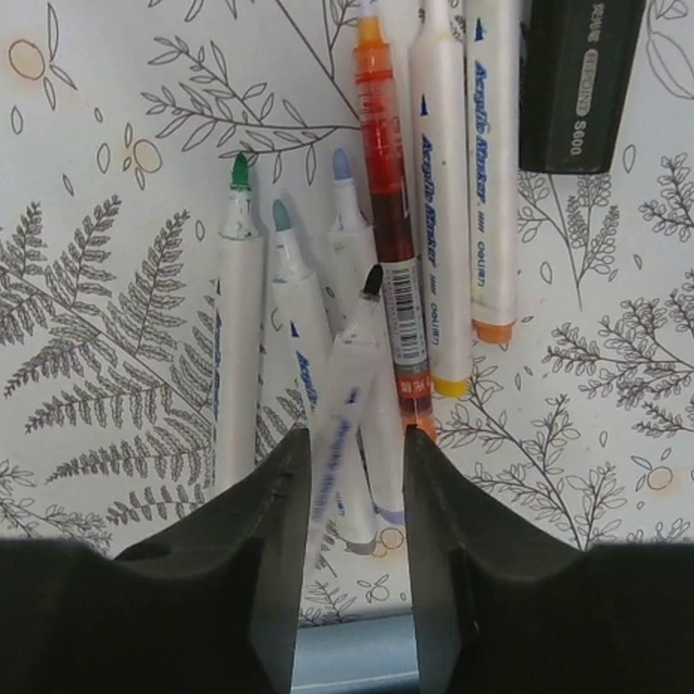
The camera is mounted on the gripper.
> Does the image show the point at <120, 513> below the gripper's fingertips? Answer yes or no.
Yes
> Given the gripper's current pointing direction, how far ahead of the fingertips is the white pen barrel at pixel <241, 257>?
0.043 metres
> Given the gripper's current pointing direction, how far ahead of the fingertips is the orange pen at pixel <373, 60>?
0.062 metres
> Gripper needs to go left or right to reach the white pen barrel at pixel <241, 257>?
Left
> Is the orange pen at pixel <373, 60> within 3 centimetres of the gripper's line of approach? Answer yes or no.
No
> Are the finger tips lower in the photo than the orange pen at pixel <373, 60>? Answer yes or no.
Yes
